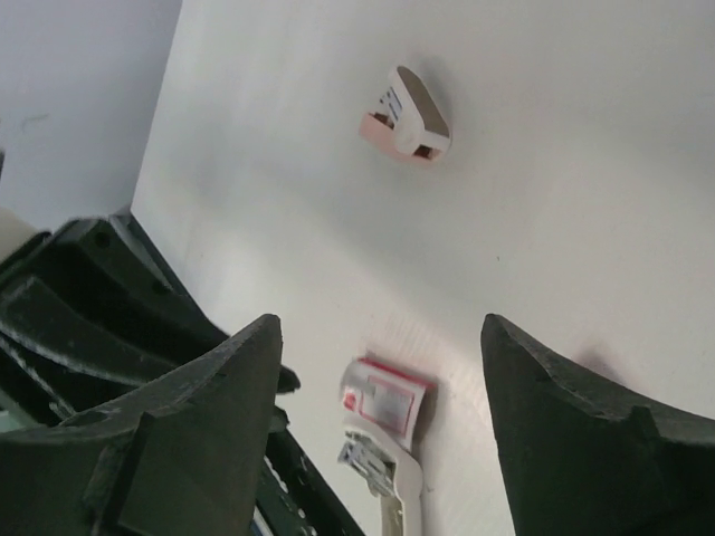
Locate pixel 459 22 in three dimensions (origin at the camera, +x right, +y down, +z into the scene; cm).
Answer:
(6.5, -15.4, 29.7)

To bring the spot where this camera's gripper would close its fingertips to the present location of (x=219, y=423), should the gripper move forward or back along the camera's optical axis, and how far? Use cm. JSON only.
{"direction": "back", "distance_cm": 5.6}

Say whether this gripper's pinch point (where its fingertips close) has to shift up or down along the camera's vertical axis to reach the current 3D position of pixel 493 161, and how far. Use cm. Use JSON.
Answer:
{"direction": "up", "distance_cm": 7.9}

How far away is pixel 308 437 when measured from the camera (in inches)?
15.19

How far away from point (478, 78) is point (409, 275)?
130 mm

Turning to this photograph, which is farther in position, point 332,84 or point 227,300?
point 227,300

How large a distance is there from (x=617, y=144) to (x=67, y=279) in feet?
0.848

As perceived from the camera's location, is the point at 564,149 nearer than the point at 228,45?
Yes

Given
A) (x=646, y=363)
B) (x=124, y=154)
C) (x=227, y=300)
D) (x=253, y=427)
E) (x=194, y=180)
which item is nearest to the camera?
(x=253, y=427)

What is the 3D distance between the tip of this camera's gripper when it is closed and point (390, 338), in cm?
18.2

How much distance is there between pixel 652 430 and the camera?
6.2cm

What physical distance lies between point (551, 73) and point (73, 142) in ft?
2.129

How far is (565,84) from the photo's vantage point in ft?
0.804

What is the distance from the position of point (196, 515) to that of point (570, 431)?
64 mm

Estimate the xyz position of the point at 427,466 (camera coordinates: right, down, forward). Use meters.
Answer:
(0.044, 0.125, 0.300)

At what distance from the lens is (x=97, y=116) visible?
26.53 inches

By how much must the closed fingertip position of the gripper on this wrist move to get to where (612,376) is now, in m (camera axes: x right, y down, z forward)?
(0.115, 0.035, 0.072)

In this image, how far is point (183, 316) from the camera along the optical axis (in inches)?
8.90

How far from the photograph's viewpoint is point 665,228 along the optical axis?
208 millimetres

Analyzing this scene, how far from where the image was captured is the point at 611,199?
0.226 meters

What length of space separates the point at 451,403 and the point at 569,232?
0.123 m

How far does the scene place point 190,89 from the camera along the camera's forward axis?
58.0 cm

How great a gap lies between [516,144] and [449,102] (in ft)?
0.194

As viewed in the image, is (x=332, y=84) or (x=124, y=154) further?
(x=124, y=154)

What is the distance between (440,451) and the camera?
0.961 feet

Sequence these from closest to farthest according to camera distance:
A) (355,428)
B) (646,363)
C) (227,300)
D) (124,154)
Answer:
(646,363) → (355,428) → (227,300) → (124,154)

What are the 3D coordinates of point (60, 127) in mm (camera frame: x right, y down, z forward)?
(-392, -186, 657)
